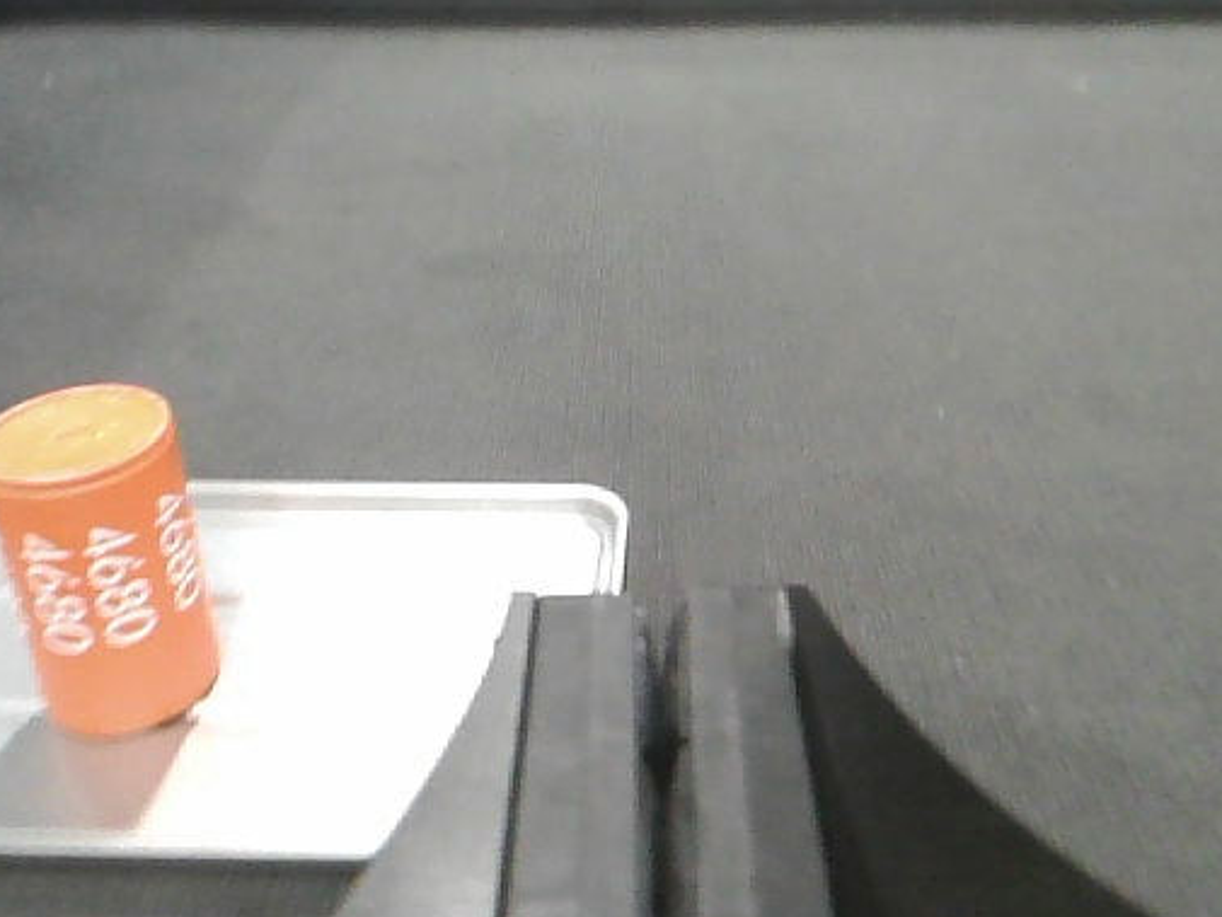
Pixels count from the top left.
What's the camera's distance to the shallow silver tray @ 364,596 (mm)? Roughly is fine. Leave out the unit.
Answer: 368
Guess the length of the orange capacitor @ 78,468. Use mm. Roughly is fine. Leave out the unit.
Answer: 91
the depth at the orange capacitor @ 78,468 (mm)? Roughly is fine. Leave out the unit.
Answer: 289
